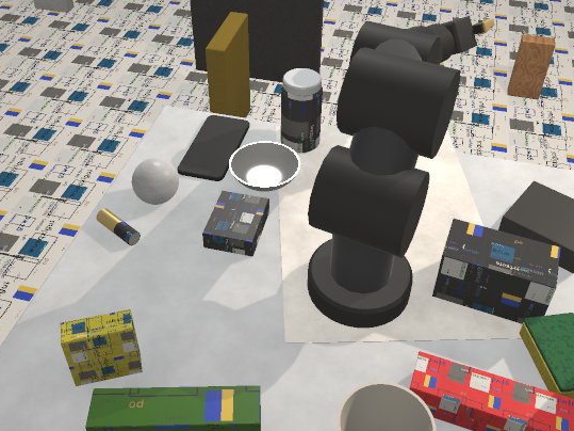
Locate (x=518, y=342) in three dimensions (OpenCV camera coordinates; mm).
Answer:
(272, 149, 793)

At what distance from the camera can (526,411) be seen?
26.95 inches

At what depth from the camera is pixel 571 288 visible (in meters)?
0.853

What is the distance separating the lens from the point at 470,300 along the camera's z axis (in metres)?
0.818

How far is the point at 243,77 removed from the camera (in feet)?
8.271

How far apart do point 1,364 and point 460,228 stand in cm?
56.5

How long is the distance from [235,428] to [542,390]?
1.047 feet

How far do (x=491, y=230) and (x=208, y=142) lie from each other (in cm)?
46.2

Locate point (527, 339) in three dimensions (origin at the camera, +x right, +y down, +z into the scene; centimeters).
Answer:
(27.8, 14.3, 77.9)

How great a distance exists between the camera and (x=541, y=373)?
0.756 metres

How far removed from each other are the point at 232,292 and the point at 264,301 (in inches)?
1.68

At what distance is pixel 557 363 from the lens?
2.422ft

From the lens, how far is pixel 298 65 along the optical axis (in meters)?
2.794

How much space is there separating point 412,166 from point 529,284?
0.198m

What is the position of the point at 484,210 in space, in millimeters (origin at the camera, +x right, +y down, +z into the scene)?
(283, -8, 954)

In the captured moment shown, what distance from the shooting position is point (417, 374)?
712 mm

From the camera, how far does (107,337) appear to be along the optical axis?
0.698 metres
